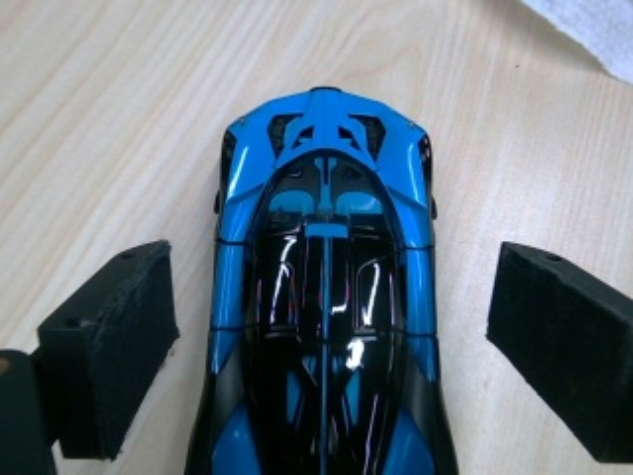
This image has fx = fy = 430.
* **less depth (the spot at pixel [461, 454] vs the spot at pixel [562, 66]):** spot at pixel [461, 454]
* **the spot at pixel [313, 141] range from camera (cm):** 13.5
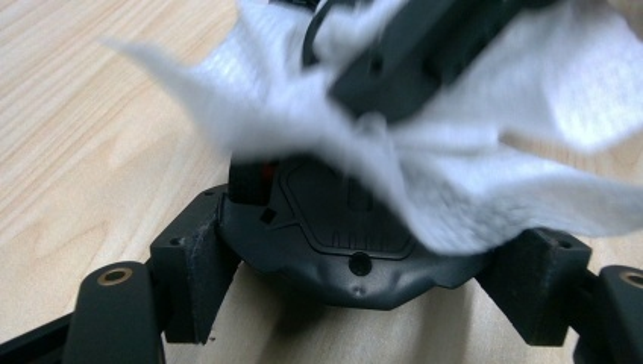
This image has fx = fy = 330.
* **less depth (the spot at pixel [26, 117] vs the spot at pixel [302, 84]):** spot at pixel [302, 84]
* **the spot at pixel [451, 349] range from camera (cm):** 9.6
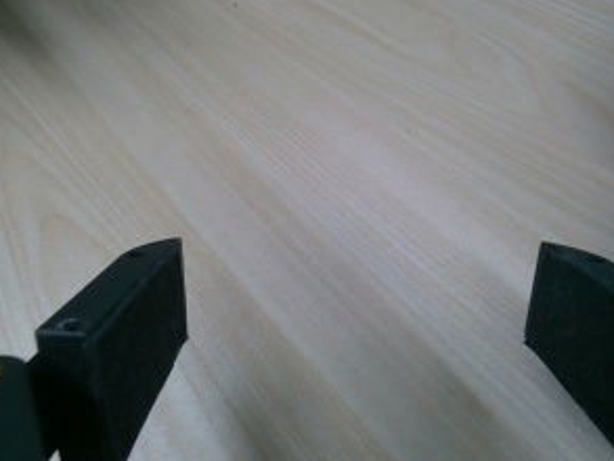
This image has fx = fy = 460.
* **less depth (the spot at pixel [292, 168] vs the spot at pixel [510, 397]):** spot at pixel [510, 397]
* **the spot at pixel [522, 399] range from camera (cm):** 11.4
